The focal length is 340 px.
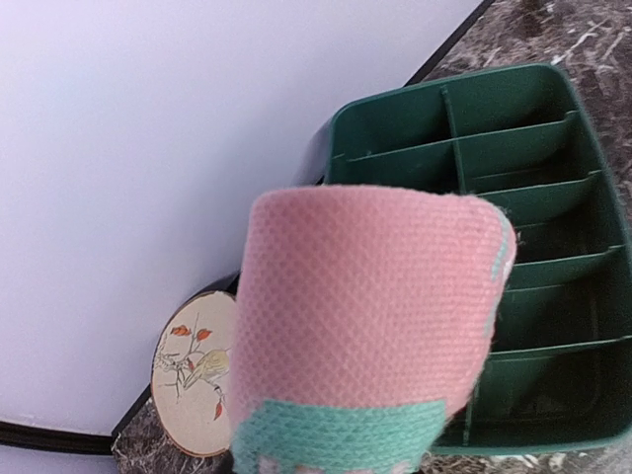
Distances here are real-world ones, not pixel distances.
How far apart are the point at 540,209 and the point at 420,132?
14.7 cm

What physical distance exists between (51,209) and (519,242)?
45.2 centimetres

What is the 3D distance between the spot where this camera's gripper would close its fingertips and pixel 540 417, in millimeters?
230

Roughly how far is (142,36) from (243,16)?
102 millimetres

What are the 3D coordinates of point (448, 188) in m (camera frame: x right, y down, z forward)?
(0.142, -0.051, 0.319)

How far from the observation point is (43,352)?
33.9 cm

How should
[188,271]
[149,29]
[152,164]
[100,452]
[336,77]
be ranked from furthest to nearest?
1. [100,452]
2. [188,271]
3. [336,77]
4. [152,164]
5. [149,29]

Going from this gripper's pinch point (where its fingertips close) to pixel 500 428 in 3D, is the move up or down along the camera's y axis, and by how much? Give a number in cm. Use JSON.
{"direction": "down", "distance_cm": 8.9}

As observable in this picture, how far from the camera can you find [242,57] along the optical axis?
30.9cm

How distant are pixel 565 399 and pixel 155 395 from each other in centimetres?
46.4

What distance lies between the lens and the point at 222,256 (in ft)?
1.41

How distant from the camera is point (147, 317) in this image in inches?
16.20

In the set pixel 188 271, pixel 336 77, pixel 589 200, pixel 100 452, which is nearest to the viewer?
pixel 589 200

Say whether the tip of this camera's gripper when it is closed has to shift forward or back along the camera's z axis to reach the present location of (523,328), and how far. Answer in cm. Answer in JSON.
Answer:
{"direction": "forward", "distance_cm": 14.5}

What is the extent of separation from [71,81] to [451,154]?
349mm

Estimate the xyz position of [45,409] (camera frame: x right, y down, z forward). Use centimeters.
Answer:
(-41.6, 27.1, 37.8)

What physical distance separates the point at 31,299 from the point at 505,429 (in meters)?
0.49

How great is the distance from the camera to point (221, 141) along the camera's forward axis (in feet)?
1.14

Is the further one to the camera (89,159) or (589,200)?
(89,159)

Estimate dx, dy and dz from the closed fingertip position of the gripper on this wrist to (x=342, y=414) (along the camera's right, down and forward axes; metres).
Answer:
(0.003, -0.028, -0.047)

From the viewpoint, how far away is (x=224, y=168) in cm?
36.7

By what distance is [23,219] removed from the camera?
0.26 metres

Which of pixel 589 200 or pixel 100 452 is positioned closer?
pixel 589 200

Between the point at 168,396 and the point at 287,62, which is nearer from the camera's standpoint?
the point at 287,62

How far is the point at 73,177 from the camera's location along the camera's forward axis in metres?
0.27

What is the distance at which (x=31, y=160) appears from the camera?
0.24 m

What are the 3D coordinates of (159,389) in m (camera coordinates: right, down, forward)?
(-0.201, 0.204, 0.398)
